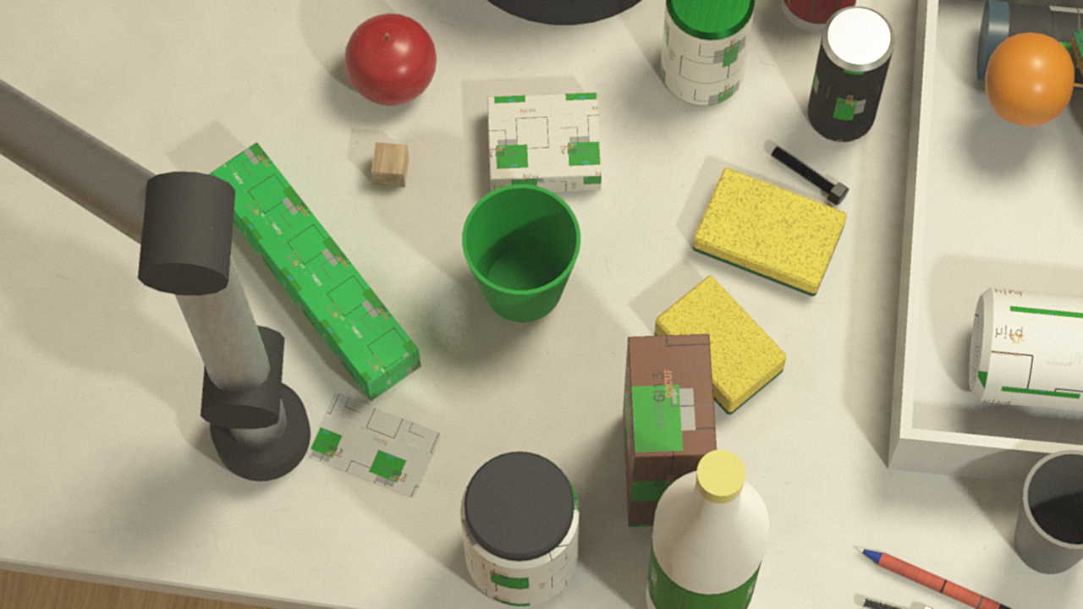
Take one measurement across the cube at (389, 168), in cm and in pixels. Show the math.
Actual size ≈ 3.2 cm
Endpoints: (388, 185), (392, 143)
Size in pixels = √((392 − 388)² + (185 − 143)²) = 42 px
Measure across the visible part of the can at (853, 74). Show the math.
Actual size ≈ 5.3 cm
Endpoints: (816, 65), (884, 83)
Size in pixels = √((884 − 816)² + (83 − 65)²) = 70 px
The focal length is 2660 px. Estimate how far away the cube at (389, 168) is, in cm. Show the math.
Depth = focal length × actual size / size in pixels = 2660 × 3.2 / 42 = 202.7 cm
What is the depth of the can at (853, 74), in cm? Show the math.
Depth = focal length × actual size / size in pixels = 2660 × 5.3 / 70 = 201.4 cm
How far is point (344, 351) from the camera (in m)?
1.96
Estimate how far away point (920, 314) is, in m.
2.00
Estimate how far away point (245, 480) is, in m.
1.97
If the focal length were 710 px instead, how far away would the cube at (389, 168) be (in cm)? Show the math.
Depth = focal length × actual size / size in pixels = 710 × 3.2 / 42 = 54.1 cm
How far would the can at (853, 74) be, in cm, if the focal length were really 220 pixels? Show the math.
Depth = focal length × actual size / size in pixels = 220 × 5.3 / 70 = 16.7 cm
